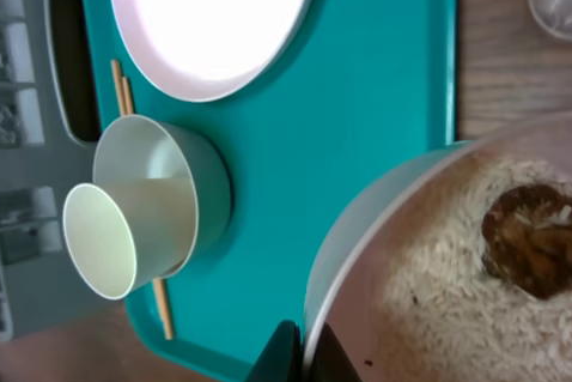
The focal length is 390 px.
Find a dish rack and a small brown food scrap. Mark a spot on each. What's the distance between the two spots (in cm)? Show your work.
Dish rack: pixel (10, 123), depth ≈ 31.6 cm
Small brown food scrap: pixel (563, 240), depth ≈ 10.7 cm
Gap across the image ≈ 32.2 cm
Depth gap = 31.6 - 10.7 = 20.9 cm
Straight-line distance = sqrt(gap across the image^2 + depth gap^2) = sqrt(32.2^2 + 20.9^2) = 38.4 cm
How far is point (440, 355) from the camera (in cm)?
11.9
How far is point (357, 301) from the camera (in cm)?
11.1
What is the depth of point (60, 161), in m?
0.346
